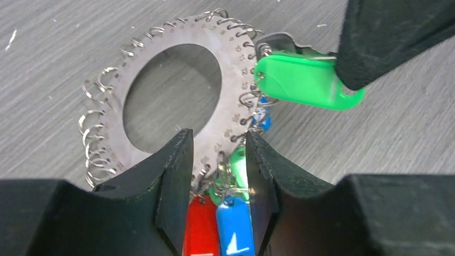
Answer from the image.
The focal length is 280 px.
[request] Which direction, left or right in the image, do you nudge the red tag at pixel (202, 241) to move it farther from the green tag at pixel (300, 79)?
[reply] left
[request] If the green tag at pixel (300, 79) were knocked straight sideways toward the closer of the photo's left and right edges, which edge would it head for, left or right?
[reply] right
